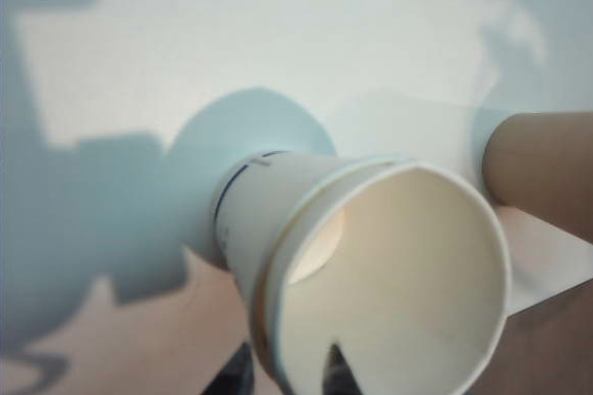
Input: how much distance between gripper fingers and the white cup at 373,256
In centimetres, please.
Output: 10.3 centimetres.
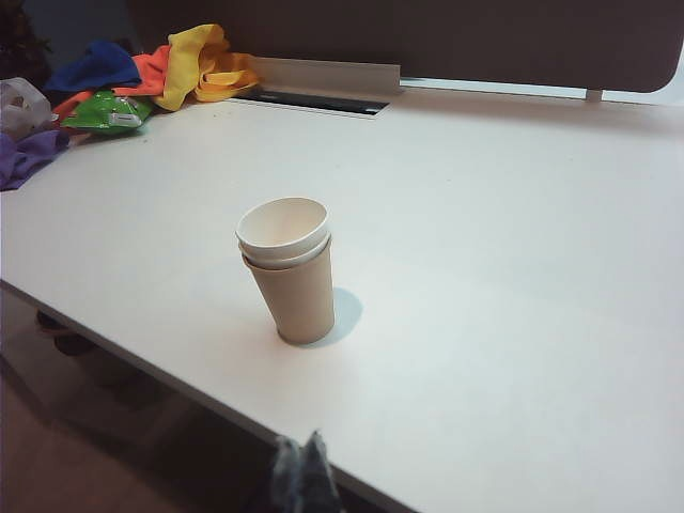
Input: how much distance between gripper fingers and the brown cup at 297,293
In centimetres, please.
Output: 30.0 centimetres.
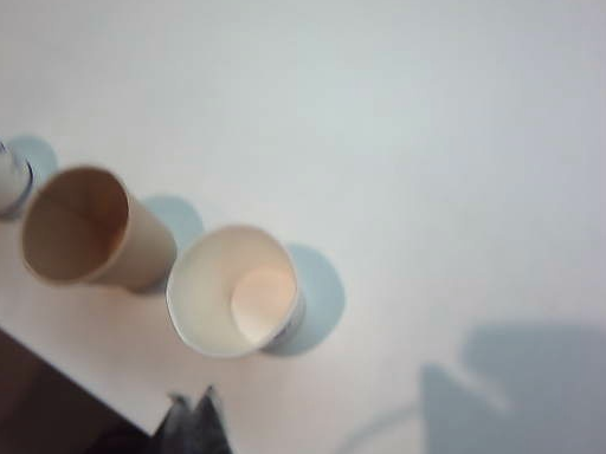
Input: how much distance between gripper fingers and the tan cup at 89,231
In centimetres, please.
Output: 30.5 centimetres.
